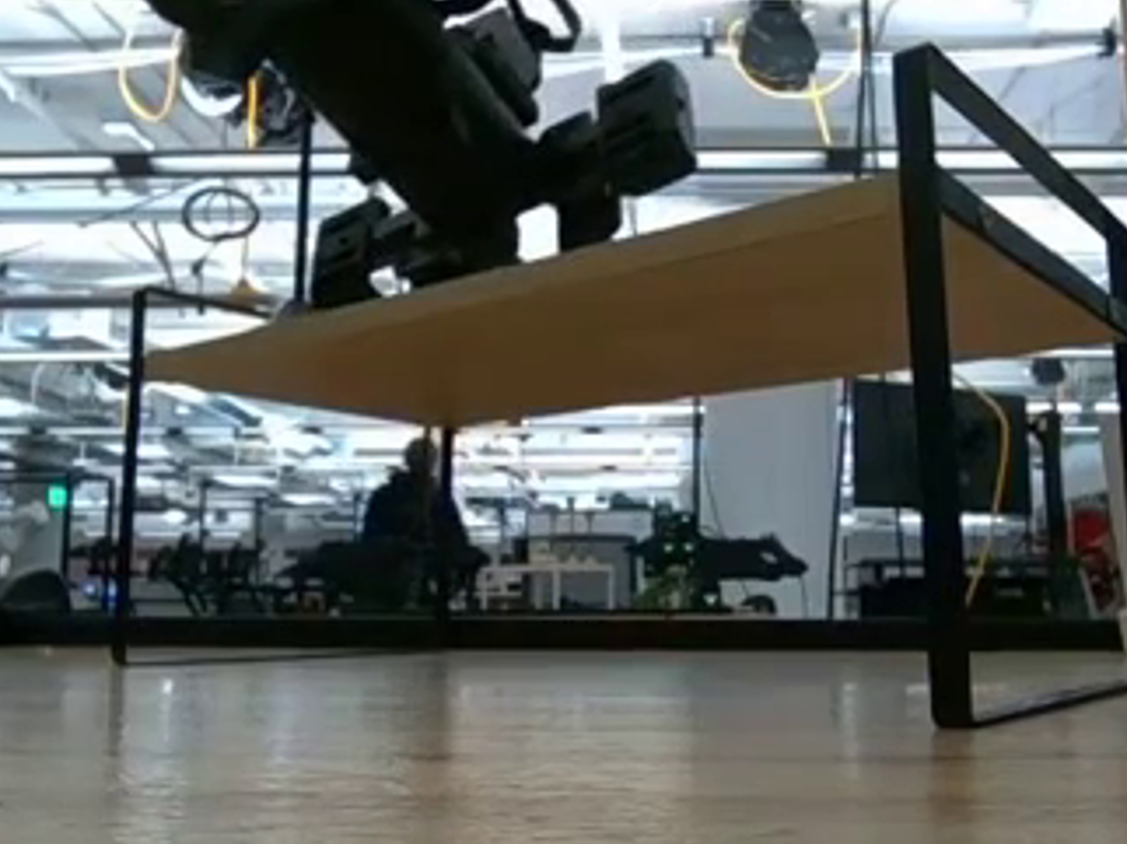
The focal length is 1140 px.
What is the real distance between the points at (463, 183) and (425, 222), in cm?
3.3
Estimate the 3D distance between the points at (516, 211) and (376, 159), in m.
0.058
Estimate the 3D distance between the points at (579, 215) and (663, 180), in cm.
5.0
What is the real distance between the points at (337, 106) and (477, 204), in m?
0.066
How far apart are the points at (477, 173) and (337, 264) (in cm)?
8.9
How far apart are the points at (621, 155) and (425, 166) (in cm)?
7.5
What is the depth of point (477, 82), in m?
0.435
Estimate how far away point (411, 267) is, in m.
0.489
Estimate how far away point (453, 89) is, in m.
0.423
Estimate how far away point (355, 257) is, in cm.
49.0
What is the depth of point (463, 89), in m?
0.427
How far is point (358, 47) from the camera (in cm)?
39.4
